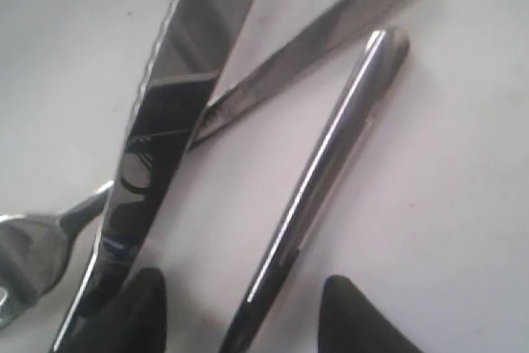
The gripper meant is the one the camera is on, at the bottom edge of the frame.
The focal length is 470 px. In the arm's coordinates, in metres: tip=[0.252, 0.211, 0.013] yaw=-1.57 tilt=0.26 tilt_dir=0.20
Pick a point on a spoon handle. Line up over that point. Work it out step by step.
Spoon handle: pixel (325, 163)
Where the gripper would land: (245, 330)
Error right in the picture ≈ 0.020 m
Error up in the picture ≈ 0.044 m
Picture right, in the arm's axes = (cos(yaw), sin(yaw)) = (cos(-1.57), sin(-1.57)) = (0.001, -1.000)
Picture up, in the arm's axes = (-sin(yaw), cos(yaw)) = (1.000, 0.001)
Move = error right · picture right + error up · picture up = 0.020 · (0.001, -1.000) + 0.044 · (1.000, 0.001) = (0.044, -0.020) m
Goal = tip + move = (0.252, 0.211) + (0.044, -0.020) = (0.296, 0.191) m
Length of the move = √(0.044² + (-0.020)²) = 0.048 m
Lined up before the move (within 0.02 m)? 0.048 ≥ 0.02, so no
